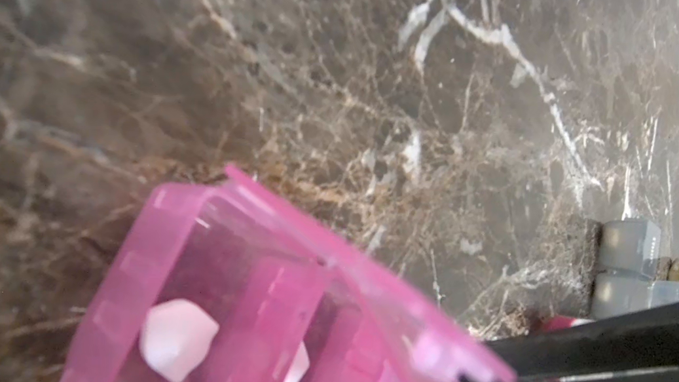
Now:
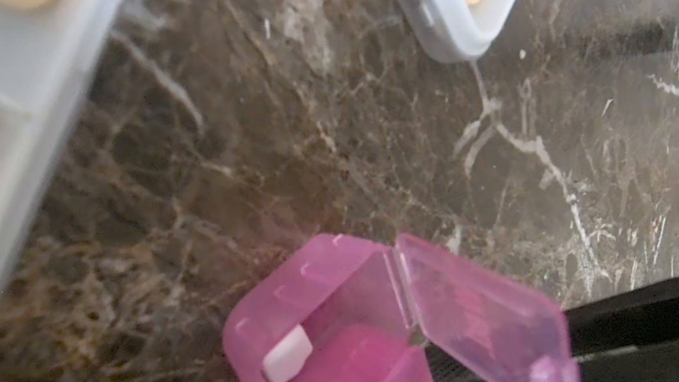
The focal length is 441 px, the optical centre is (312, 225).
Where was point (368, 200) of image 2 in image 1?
[292, 100]
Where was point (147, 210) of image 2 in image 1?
out of view
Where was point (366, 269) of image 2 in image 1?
moved
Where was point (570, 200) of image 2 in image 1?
[549, 100]
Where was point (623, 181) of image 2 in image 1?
[608, 79]
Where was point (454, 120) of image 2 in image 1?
[394, 2]
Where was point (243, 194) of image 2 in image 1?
[106, 92]
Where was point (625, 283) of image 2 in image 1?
[619, 192]
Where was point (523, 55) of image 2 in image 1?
out of view
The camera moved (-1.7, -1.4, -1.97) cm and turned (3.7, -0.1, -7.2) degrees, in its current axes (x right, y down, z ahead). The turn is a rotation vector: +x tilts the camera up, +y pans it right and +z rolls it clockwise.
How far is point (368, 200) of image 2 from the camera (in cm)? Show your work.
Match in image 1: (292, 100)
Lens distortion: small, but non-square pixels can throw off triangulation
Estimated depth: about 12.2 cm
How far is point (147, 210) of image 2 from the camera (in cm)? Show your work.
Match in image 1: out of view, so can't triangulate
Estimated depth: about 8.3 cm
